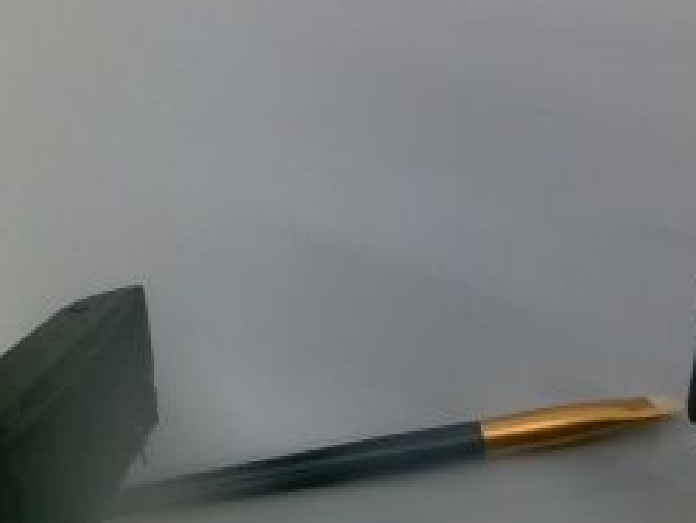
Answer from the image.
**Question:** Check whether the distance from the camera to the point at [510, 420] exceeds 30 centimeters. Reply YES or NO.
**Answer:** NO

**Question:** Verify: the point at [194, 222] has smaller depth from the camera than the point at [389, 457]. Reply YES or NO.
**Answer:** NO

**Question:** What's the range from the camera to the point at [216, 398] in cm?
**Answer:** 14 centimeters

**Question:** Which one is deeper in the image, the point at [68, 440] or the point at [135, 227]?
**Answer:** the point at [135, 227]

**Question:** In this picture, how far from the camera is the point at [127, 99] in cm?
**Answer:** 18 centimeters

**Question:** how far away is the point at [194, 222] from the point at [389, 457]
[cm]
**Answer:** 8 centimeters

